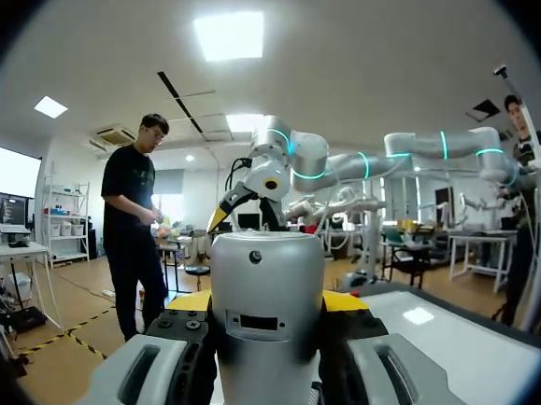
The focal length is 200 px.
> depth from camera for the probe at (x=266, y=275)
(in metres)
about 0.07 m
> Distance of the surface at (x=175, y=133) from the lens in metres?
about 3.32 m
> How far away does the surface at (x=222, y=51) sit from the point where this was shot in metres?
about 1.45 m
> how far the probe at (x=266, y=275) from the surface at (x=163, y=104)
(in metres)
about 3.06 m
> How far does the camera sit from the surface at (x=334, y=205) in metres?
about 1.49 m
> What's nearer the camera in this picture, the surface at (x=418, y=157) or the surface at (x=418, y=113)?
the surface at (x=418, y=157)
